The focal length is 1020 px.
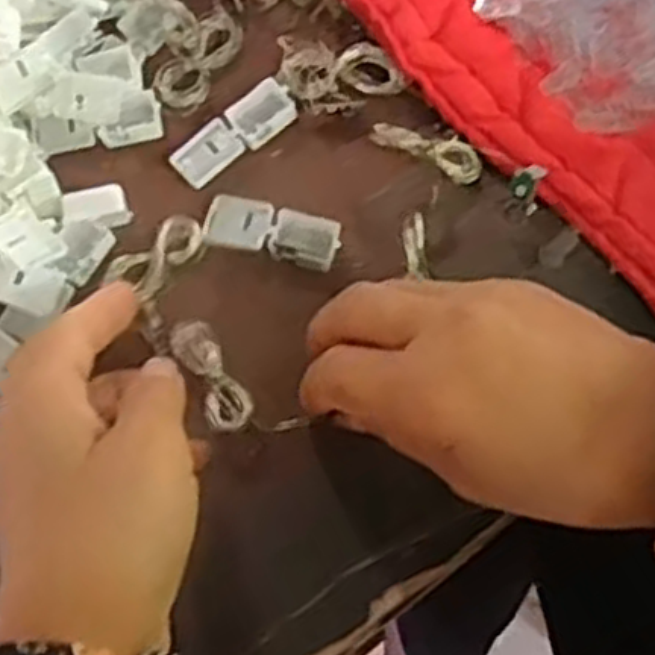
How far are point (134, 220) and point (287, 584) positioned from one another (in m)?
0.16

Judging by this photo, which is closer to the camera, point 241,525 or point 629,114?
point 241,525

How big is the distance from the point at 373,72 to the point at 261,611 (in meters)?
0.22

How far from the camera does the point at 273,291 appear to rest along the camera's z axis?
0.41 meters

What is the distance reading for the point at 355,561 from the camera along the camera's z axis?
374 mm

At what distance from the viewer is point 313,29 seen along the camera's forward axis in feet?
1.45

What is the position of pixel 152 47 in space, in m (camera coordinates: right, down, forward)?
(-0.078, -0.124, 0.444)

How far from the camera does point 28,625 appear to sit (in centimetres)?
27.5

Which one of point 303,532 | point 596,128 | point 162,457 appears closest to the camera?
point 162,457

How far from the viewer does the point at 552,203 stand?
41.1 cm

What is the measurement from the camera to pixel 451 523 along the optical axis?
373mm

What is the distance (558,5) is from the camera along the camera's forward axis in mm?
435

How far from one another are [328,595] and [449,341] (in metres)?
0.11

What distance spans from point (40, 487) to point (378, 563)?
0.14m

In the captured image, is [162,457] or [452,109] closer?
[162,457]

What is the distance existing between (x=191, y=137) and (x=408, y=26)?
103mm

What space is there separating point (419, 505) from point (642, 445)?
0.316 feet

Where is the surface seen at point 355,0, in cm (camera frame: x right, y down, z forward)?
(1.2, -13.7, 41.9)

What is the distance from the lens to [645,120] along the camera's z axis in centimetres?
41.8

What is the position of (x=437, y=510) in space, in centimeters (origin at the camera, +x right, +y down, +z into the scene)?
(3.9, 6.5, 37.5)

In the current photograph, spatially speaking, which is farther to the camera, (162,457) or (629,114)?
(629,114)

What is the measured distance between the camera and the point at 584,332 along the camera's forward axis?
31.5cm

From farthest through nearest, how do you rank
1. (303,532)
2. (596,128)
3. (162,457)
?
(596,128), (303,532), (162,457)
